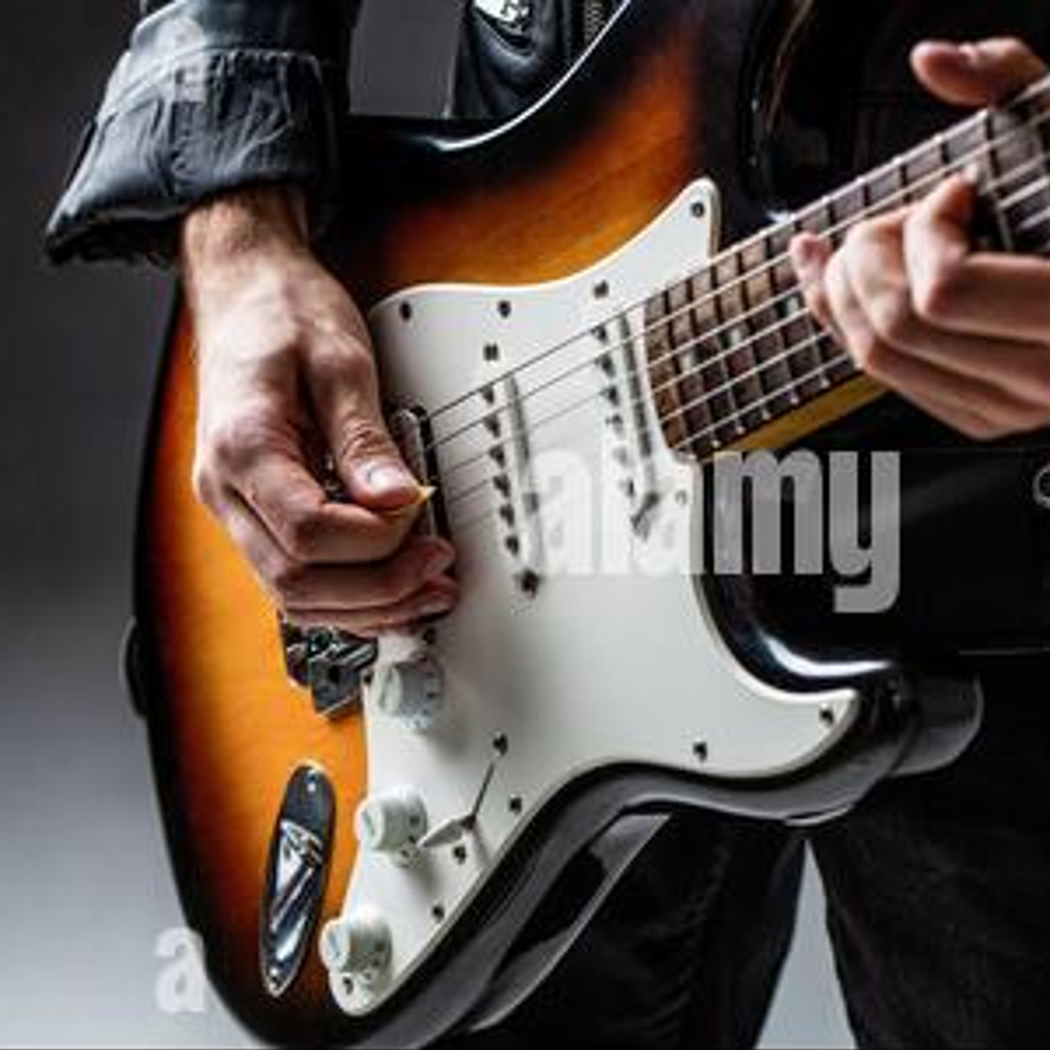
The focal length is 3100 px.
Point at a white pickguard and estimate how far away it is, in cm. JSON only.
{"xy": [572, 624], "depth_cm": 101.9}
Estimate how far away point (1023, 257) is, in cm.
82.1
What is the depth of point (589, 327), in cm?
100.7
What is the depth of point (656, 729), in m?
0.985
